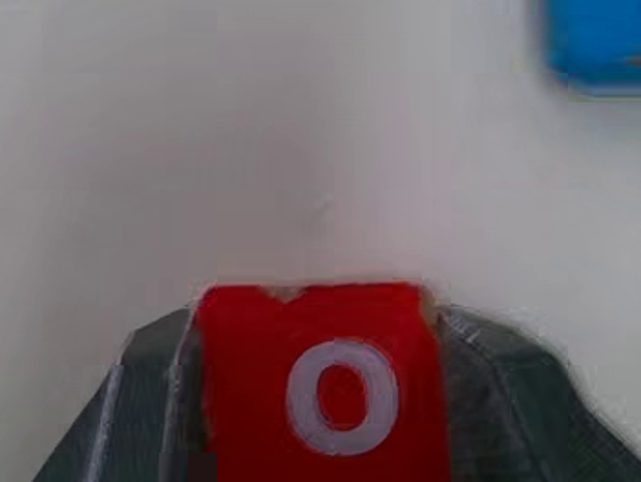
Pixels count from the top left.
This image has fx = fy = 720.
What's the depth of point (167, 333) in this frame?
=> 8.8 cm
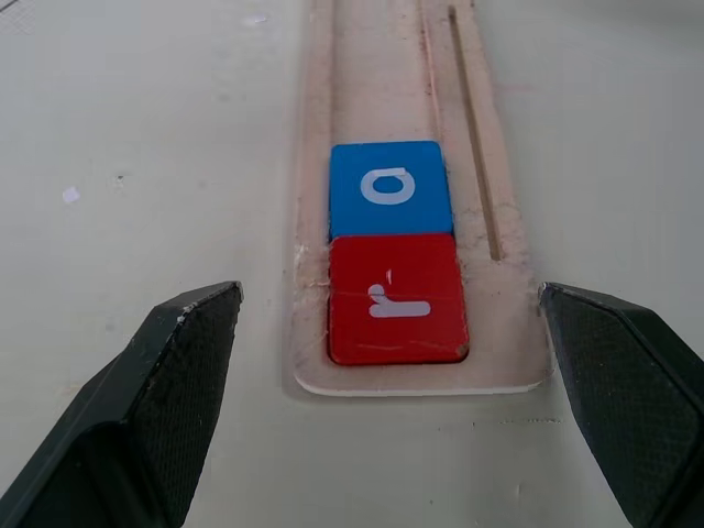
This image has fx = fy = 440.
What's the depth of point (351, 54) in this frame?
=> 15.6 cm
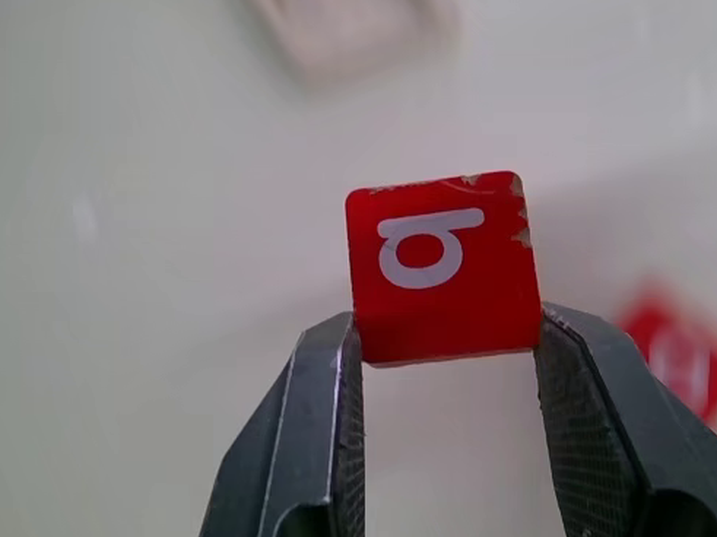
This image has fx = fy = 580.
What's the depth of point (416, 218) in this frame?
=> 10.1 cm
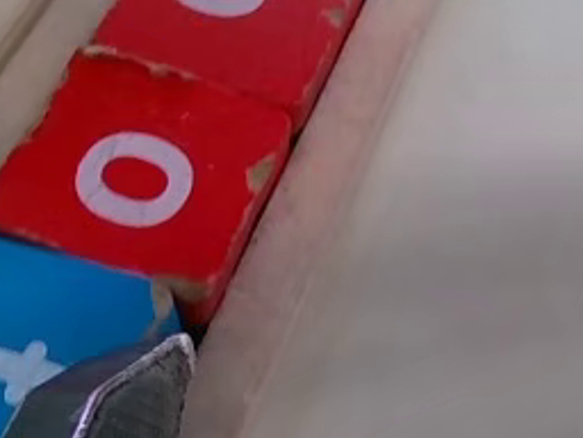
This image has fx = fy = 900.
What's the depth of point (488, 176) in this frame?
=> 13.7 cm
